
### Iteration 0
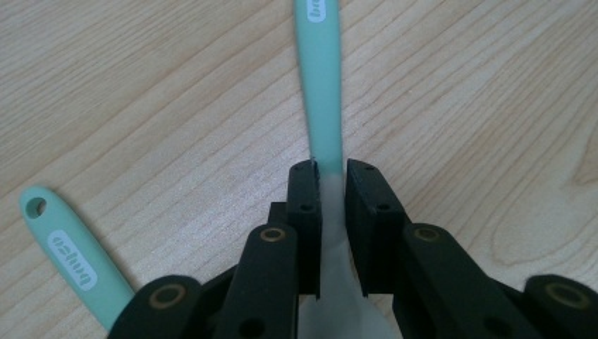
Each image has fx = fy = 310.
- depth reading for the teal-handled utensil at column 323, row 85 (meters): 0.10
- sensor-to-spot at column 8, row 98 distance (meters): 0.12
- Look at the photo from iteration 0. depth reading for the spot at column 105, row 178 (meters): 0.12

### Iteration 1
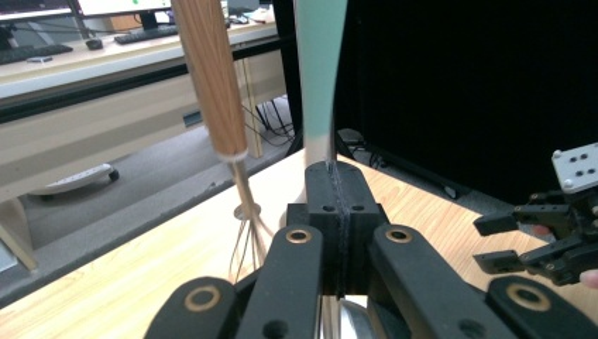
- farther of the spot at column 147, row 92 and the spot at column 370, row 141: spot at column 370, row 141
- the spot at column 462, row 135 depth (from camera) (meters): 1.13
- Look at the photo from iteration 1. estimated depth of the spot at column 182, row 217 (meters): 0.54
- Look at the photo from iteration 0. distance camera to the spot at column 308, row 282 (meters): 0.08
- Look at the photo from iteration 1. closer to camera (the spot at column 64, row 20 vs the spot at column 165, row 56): spot at column 165, row 56
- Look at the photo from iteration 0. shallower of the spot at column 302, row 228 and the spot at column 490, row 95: spot at column 302, row 228
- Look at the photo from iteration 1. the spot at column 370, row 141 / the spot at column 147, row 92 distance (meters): 1.06
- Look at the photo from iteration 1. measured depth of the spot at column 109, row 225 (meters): 1.43
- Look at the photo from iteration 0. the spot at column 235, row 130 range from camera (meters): 0.12
